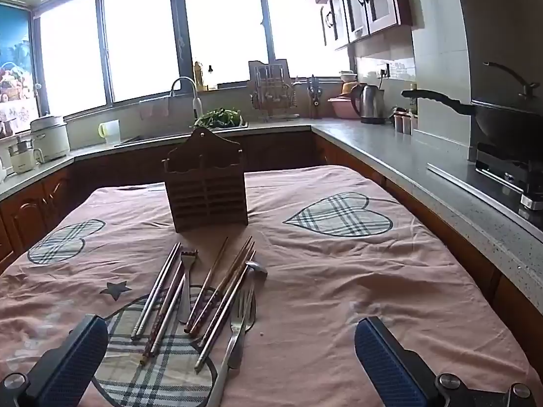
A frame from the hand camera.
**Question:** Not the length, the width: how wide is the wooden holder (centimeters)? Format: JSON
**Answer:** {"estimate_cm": 14.2}

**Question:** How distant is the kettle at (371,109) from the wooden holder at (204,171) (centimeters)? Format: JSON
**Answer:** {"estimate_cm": 137.5}

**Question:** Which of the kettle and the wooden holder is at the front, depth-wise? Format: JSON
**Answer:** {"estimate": "wooden holder"}

